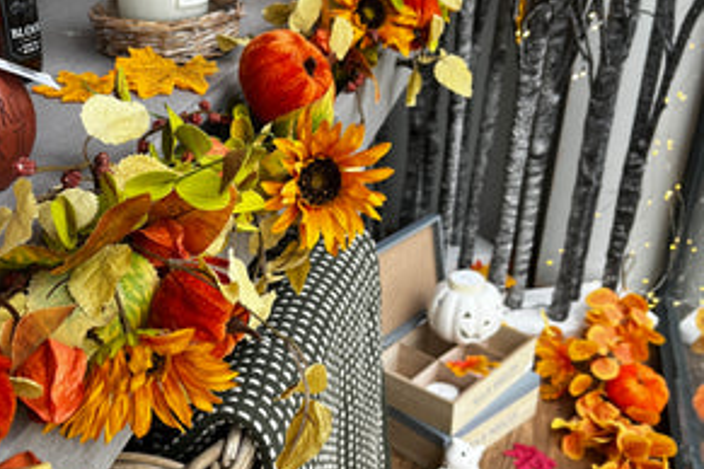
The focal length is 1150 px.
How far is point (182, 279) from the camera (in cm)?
73.4
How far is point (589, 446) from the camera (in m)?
1.918
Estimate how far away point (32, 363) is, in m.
0.678
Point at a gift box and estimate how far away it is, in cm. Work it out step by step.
Position in the image: (439, 361)
Edge pixels: (393, 235), (480, 443)
Apparent size = sqrt((480 - 393)^2 + (443 - 235)^2) = 225 px
Physical size ≈ 37.4 cm
Depth = focal length * physical size / apparent size = 1150 * 37.4 / 225 = 191.2 cm
